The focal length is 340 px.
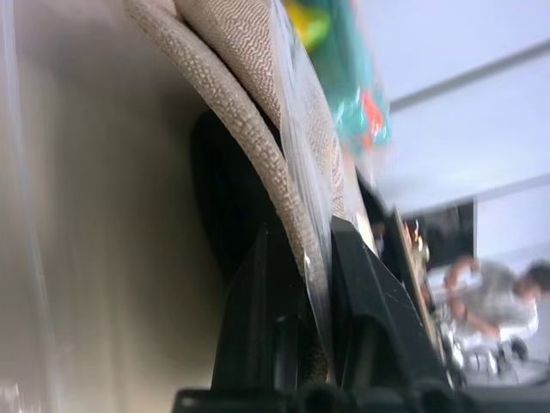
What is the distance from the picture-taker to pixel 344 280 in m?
0.061

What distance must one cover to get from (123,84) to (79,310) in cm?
9.4

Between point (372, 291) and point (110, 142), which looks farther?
point (110, 142)

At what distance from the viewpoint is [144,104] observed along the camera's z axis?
150 millimetres

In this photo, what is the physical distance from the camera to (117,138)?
0.132 meters

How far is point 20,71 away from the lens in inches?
4.10

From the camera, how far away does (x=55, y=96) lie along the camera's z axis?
11.3 centimetres

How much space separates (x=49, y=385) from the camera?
8.6 centimetres

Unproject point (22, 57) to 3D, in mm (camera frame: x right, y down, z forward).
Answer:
(-80, -48, 106)

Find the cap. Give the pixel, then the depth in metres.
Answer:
[258,130], 0.069 metres

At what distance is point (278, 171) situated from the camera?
0.214ft

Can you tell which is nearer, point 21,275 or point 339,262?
point 339,262

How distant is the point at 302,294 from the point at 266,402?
0.019 metres

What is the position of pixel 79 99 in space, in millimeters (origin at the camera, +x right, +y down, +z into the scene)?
(-70, -40, 121)

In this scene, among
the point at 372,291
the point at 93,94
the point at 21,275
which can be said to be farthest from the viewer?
the point at 93,94

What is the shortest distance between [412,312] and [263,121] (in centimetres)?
4.8

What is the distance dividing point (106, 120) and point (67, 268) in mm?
60

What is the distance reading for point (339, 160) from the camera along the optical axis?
4.90 inches
